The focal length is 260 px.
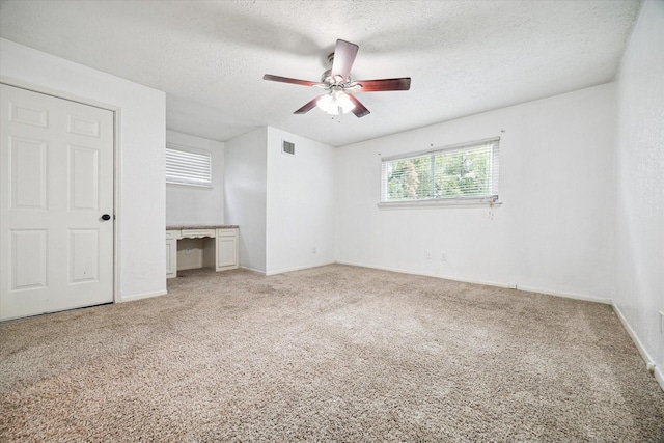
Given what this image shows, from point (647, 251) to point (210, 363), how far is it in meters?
2.99

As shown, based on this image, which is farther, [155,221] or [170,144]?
[170,144]

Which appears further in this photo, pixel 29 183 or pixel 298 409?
pixel 29 183

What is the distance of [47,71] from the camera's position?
244cm

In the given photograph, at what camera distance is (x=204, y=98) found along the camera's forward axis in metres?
3.33

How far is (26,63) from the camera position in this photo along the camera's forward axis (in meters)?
2.33

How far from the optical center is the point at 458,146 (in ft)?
12.9

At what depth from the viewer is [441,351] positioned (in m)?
1.81

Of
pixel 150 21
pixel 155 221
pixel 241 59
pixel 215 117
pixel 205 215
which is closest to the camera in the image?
pixel 150 21

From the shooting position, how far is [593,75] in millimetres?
2730

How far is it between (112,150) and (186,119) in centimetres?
151

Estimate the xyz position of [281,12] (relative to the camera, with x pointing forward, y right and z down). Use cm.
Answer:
(192, -37, -153)

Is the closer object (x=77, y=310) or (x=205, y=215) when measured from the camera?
(x=77, y=310)

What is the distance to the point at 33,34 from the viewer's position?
218 centimetres

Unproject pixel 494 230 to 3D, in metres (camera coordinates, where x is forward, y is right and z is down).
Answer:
(3.63, 2.25, 0.13)

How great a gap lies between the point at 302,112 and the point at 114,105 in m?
2.02

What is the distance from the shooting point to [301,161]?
16.1 ft

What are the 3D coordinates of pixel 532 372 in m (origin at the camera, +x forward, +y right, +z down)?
(1.56, 1.20, 0.90)

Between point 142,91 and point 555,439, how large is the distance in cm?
437

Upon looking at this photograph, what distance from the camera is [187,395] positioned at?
1.33 meters

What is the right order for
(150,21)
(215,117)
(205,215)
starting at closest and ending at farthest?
(150,21) < (215,117) < (205,215)

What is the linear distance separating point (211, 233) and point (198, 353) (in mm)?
3152

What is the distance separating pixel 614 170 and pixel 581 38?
1503 mm
